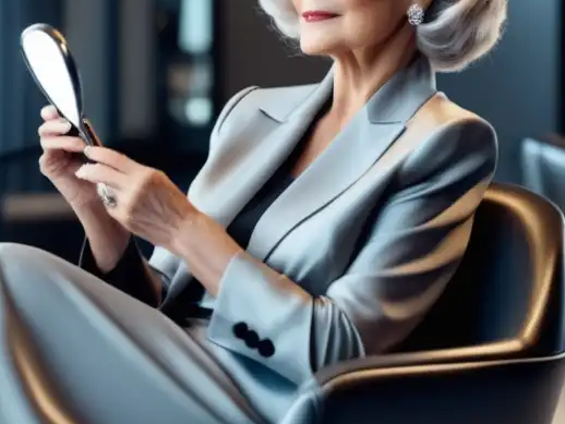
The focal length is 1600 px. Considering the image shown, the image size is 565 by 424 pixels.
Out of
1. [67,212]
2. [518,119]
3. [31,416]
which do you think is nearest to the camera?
[31,416]

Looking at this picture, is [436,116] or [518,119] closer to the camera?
[436,116]

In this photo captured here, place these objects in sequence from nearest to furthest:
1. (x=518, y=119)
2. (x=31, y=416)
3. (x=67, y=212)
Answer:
(x=31, y=416) < (x=67, y=212) < (x=518, y=119)

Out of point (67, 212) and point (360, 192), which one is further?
point (67, 212)

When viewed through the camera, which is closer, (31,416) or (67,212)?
(31,416)

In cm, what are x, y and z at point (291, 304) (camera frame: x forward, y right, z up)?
(203, 1, -12)

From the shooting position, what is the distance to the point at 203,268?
6.82 ft

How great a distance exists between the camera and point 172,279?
93.9 inches

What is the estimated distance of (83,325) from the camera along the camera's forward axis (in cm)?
205

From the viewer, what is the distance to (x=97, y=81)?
5.69m

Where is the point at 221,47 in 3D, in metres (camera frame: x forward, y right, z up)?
(7.16, -0.27, 0.74)

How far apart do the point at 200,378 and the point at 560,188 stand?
2.65m

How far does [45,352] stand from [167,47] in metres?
4.58

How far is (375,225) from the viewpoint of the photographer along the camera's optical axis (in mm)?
2147

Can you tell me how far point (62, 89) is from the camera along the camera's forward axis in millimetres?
2129

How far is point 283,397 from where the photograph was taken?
6.92ft

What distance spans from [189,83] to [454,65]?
456 centimetres

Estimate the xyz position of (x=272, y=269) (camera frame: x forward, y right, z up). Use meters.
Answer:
(2.10, -0.01, -0.08)

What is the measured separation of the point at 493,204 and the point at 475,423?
0.43m

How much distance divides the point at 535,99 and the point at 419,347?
4667mm

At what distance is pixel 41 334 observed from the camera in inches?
80.6

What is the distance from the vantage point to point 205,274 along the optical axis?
2078 mm

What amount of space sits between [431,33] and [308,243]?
0.36 metres
